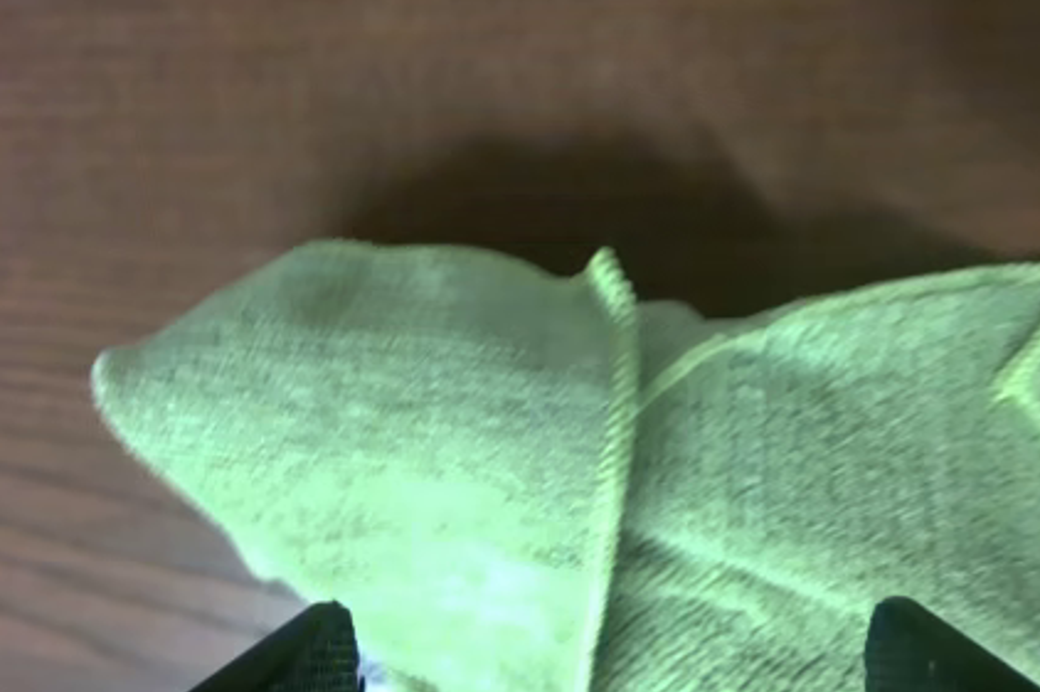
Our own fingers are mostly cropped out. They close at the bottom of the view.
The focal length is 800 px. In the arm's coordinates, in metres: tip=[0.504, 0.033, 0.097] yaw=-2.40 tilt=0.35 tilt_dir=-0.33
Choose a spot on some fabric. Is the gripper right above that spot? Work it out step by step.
Fabric: pixel (612, 493)
Where the gripper would land: (661, 496)
Offset right in the image: about -0.007 m
Offset up in the image: about 0.007 m
Image right, in the arm's axes = (cos(yaw), sin(yaw)) = (cos(-2.40), sin(-2.40)) = (-0.737, -0.675)
Image up, in the arm's axes = (-sin(yaw), cos(yaw)) = (0.675, -0.737)
Move = offset right * image right + offset up * image up = -0.007 * (-0.737, -0.675) + 0.007 * (0.675, -0.737) = (0.010, 0.000) m
Target = tip + move = (0.504, 0.033) + (0.010, 0.000) = (0.514, 0.033) m
Length of the move = sqrt(0.010^2 + 0.000^2) = 0.010 m
Lined up (within 0.02 m)? 0.010 < 0.02, so yes
